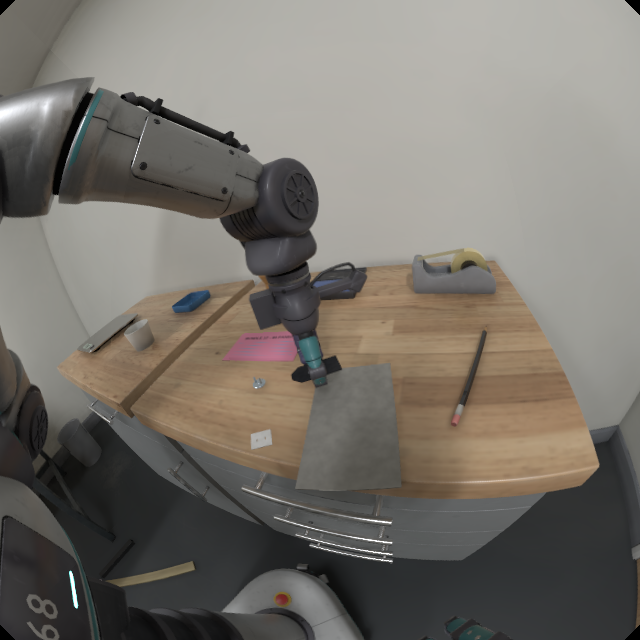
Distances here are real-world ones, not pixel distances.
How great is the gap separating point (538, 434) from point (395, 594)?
838mm

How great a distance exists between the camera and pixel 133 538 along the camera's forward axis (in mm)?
733

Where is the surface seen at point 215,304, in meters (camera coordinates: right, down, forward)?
(-0.266, -0.040, 0.644)

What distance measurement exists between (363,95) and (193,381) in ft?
2.068

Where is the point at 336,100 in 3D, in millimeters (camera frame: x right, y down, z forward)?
(35, -467, 431)

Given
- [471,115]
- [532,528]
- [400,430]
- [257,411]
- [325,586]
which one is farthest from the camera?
[532,528]

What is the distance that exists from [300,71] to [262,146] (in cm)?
20.8

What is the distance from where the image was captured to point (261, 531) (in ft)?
2.616

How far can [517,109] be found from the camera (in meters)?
0.312

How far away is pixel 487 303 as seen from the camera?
37.1cm

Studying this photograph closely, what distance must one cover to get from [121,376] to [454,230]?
0.772m

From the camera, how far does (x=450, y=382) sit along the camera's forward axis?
0.262 metres

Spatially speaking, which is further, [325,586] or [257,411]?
[325,586]

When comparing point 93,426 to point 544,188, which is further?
point 93,426

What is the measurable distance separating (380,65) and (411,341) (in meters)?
0.552

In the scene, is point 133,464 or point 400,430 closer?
point 400,430

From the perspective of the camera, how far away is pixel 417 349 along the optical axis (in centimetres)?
32.5

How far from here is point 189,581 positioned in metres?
0.586

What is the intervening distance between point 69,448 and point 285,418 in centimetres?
186.4

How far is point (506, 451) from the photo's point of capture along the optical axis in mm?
172

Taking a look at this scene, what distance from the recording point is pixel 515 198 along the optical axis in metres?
0.420

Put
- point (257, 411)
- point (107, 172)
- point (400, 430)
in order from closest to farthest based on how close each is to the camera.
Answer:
point (107, 172) < point (400, 430) < point (257, 411)

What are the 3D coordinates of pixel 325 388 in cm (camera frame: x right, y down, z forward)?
(0.6, 7.9, 30.2)
